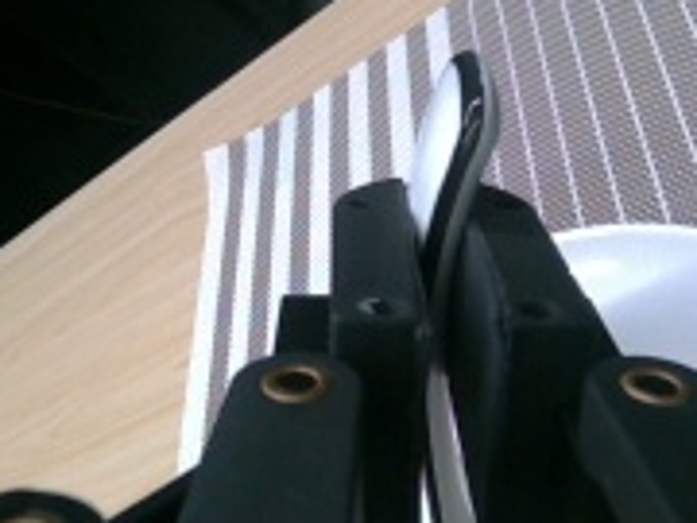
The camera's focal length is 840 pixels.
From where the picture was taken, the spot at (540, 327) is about 7.6 centimeters away.
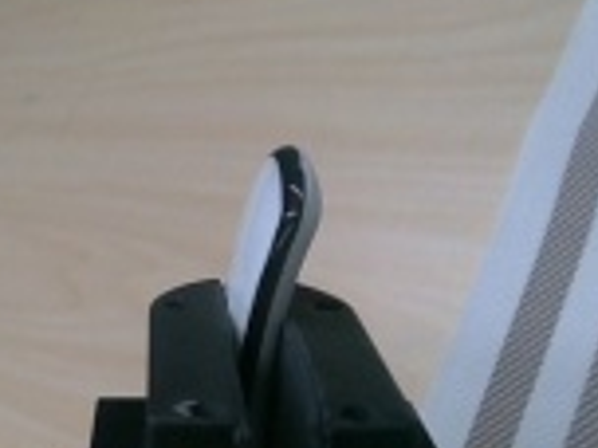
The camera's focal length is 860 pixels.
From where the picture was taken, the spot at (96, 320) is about 31.4 centimeters away.
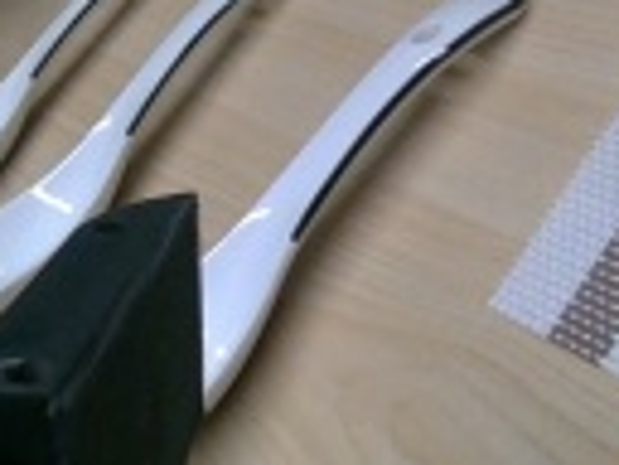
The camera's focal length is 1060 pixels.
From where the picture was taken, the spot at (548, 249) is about 16.8 centimeters away.
